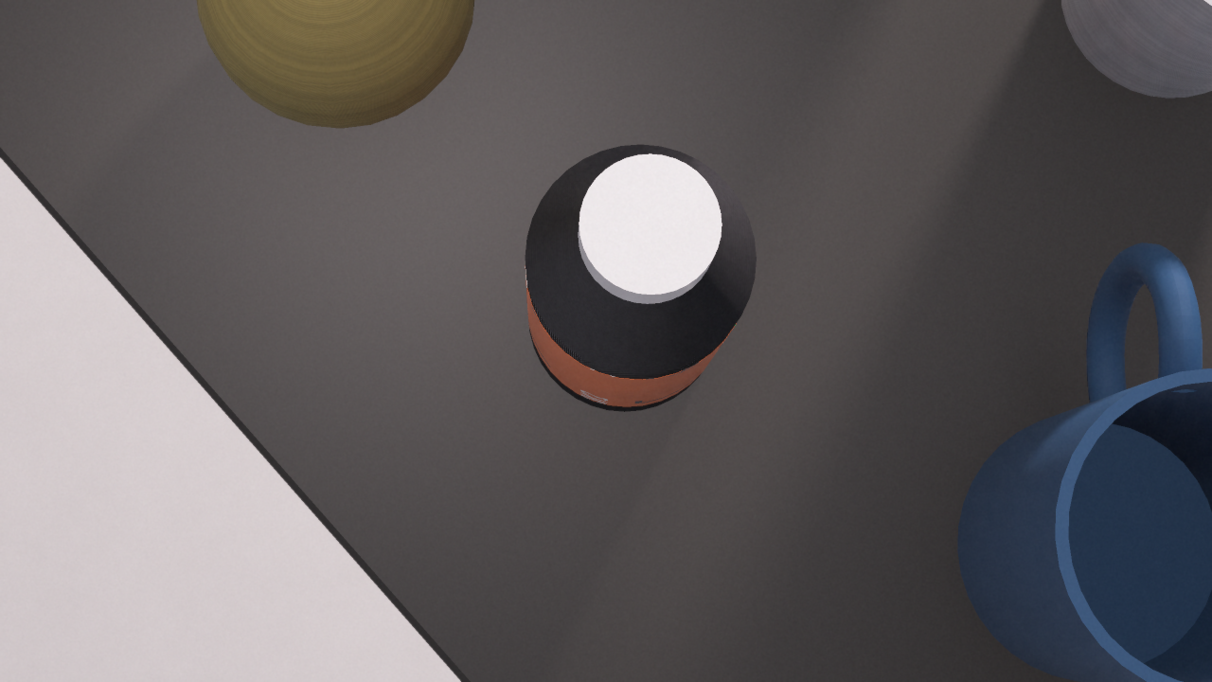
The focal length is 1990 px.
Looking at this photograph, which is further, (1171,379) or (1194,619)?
(1194,619)

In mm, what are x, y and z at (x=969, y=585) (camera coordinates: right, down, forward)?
(99, 66, 541)

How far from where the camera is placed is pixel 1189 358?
464 millimetres

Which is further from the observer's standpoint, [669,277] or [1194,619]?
[1194,619]

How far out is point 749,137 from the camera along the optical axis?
0.56 meters

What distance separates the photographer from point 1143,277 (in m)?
0.48

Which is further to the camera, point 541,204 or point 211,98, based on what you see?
point 211,98

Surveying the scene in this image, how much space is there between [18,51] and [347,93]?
0.372ft

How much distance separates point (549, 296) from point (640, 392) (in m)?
0.06

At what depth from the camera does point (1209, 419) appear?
0.50 m

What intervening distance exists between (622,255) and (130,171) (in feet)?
0.64

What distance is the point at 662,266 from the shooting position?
417 millimetres

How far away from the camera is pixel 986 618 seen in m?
0.54

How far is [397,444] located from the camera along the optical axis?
0.55 meters

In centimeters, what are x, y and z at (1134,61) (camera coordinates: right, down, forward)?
(14.2, -7.5, 53.6)

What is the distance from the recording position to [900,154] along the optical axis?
562mm

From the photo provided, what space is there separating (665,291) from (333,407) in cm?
16.0
